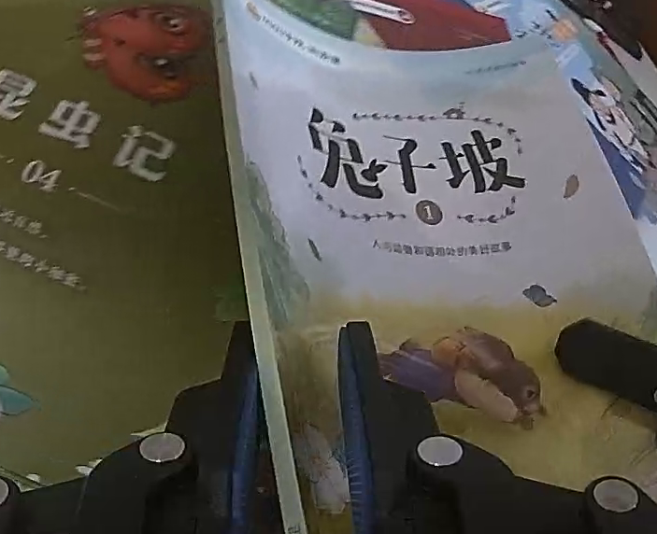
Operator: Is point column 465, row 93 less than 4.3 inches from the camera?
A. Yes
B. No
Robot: B. No
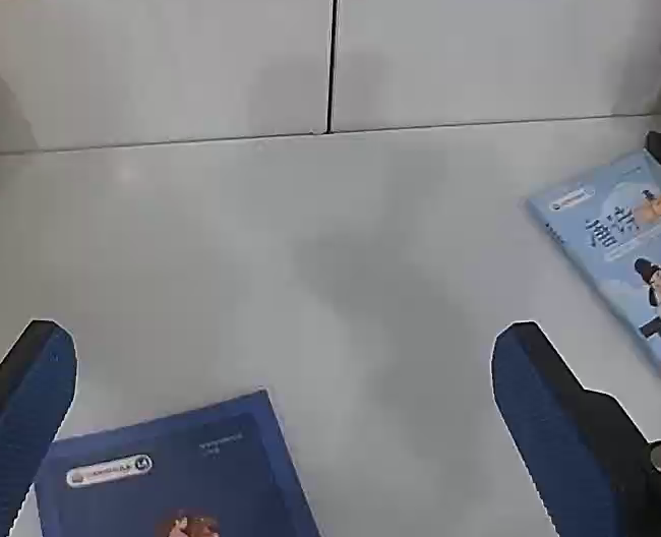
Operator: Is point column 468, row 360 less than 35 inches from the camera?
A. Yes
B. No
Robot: A. Yes
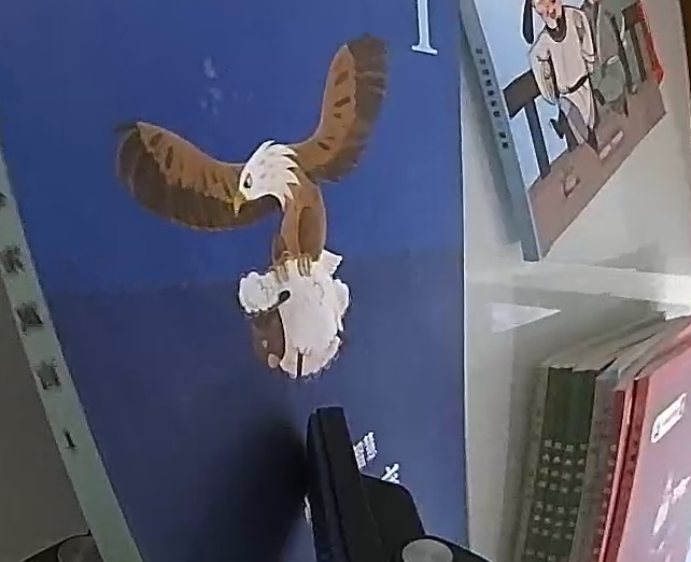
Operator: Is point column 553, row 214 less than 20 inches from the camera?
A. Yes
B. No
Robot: A. Yes
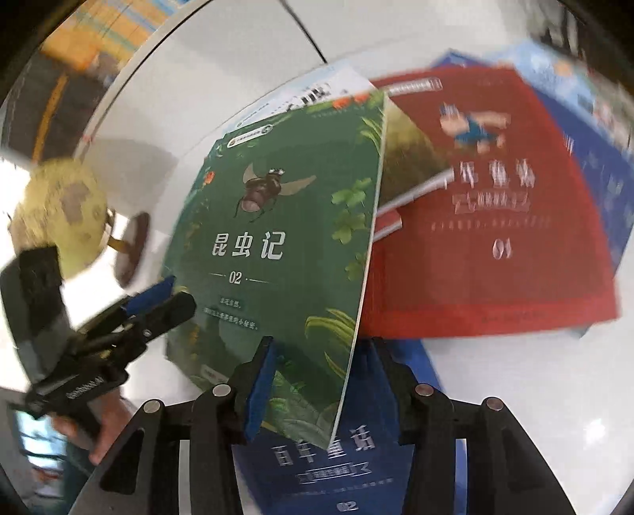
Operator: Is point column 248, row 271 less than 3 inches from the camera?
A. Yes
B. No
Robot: B. No
